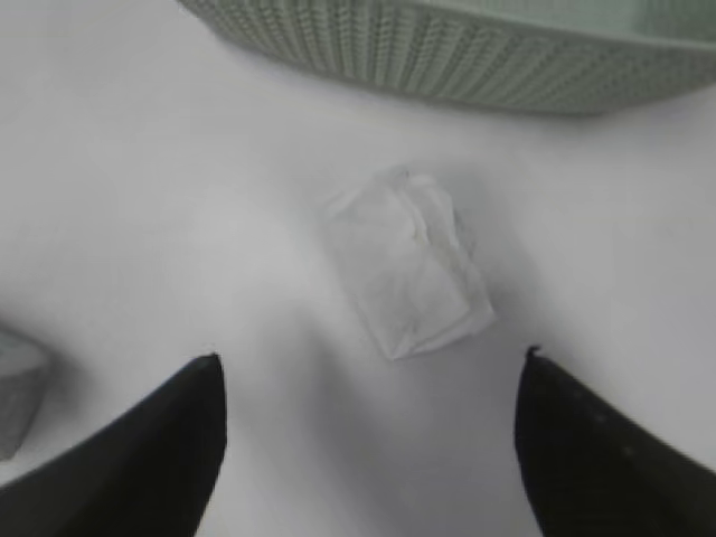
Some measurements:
Guess how far pixel (x=425, y=442) is from the lens. Answer in m. -> ~0.208 metres.
From this vantage point, how far off is the wad seen at (x=408, y=274) (m)? -> ~0.195 metres.
Estimate the distance that separates the basket wall seen at (x=448, y=57) and pixel (x=435, y=227). Answer in m. -> ~0.060 metres.
Say which is nearer to the lens: pixel (x=435, y=227) or the basket wall seen at (x=448, y=57). -> The basket wall seen at (x=448, y=57).
From this vantage point, how far off is pixel (x=96, y=27) (m)? -> ~0.216 metres.
Check: pixel (x=628, y=510) nearer than 0.1 metres to camera? -> Yes.
